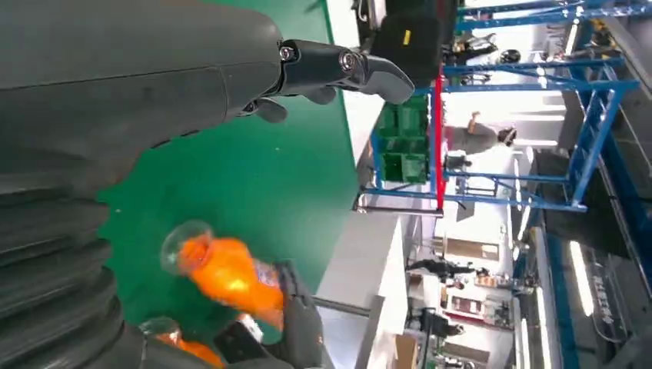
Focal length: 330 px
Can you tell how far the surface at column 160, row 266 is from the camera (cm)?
Depth: 38.7cm.
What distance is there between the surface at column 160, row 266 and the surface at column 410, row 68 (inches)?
It comes to 35.9in.
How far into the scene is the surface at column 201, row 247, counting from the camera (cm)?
39.4cm.
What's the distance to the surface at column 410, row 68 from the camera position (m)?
Around 1.027m.
